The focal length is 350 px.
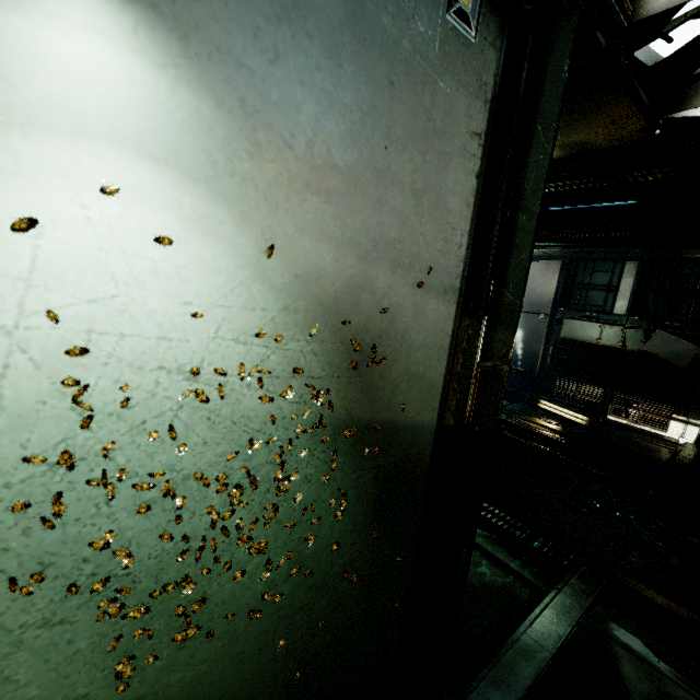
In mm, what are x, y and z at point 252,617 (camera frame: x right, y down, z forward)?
(-242, 661, 866)

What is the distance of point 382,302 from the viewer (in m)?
1.06

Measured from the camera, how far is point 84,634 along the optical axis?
2.42 ft

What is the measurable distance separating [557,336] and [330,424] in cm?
1191

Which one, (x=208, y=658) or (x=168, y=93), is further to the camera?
(x=208, y=658)

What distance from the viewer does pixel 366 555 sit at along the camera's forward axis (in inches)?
50.7

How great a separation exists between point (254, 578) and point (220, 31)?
1.28 metres

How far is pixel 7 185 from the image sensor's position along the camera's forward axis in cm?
53

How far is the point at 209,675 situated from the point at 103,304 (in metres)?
1.03

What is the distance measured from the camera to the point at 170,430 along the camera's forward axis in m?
0.65

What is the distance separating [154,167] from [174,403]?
0.46 metres

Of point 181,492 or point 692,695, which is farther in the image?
point 692,695

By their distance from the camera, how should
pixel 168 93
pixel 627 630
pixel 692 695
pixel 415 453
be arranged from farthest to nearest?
pixel 627 630
pixel 692 695
pixel 415 453
pixel 168 93

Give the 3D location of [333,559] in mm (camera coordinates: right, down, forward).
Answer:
(-57, 703, 1175)

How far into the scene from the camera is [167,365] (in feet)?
2.38

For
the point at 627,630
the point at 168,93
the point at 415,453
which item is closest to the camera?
the point at 168,93

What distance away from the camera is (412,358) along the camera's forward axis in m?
1.21

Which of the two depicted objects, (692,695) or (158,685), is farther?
(692,695)

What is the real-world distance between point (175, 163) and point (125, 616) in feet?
2.84

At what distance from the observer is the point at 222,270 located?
75 cm

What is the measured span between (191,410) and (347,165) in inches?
27.6

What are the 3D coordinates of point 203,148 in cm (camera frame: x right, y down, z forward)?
(-28, -39, 68)

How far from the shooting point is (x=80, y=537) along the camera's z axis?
69cm
